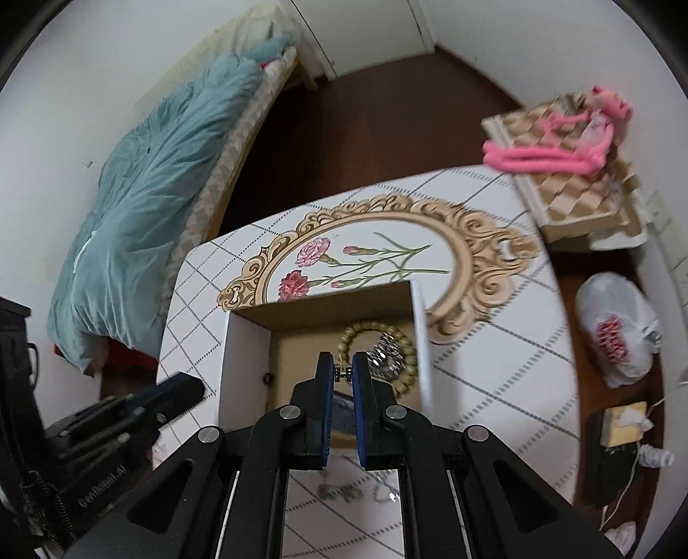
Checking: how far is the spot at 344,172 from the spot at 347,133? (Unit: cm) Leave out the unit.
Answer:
33
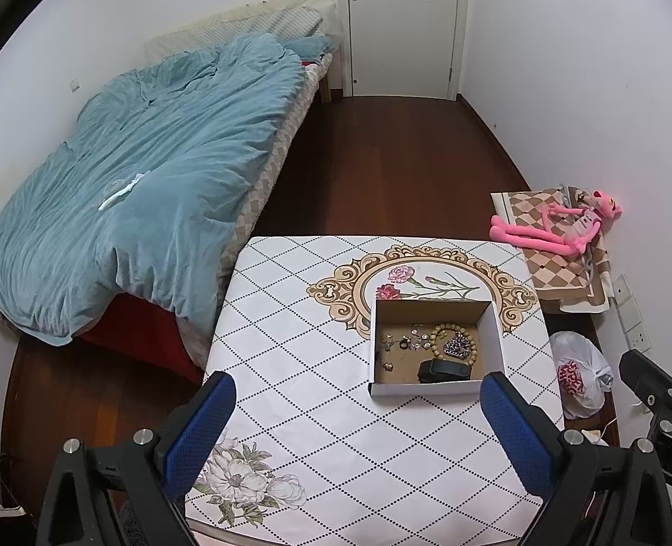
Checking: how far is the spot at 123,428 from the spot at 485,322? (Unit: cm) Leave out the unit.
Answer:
116
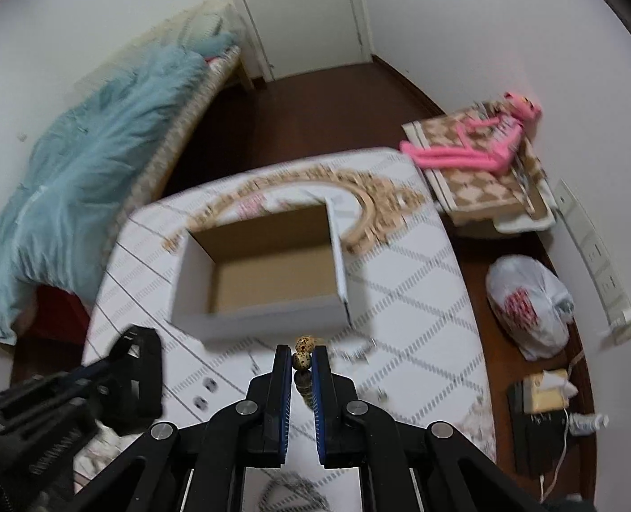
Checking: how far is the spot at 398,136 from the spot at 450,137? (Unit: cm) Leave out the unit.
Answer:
47
